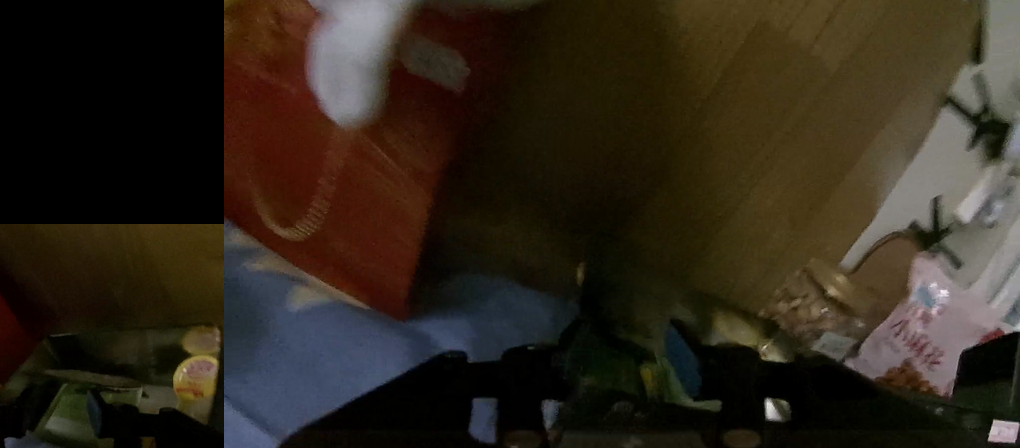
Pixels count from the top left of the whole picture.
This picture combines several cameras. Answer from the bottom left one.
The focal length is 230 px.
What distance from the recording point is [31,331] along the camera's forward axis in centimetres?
37.8

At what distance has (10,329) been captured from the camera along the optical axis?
1.107 feet

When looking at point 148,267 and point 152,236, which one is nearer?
point 152,236

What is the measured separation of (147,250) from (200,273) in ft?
0.210

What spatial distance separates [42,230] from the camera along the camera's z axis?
25.8cm

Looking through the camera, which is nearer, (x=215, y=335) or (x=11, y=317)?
(x=215, y=335)

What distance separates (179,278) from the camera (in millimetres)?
250

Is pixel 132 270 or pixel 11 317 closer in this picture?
pixel 132 270

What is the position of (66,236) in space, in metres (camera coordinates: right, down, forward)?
(-0.051, -0.121, 0.257)

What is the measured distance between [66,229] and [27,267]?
3.87 inches

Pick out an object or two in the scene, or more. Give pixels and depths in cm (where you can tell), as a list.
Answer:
- green packet (71, 413)
- shallow open tray (126, 340): 22.5 cm

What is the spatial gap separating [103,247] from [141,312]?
3.83 inches

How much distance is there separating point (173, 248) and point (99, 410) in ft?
0.637

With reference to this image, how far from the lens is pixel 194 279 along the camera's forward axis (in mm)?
243

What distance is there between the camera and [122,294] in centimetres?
29.2

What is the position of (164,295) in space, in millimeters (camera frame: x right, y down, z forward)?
(65, -49, 272)

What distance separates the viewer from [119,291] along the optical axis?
0.291 meters

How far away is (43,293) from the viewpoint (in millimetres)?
338
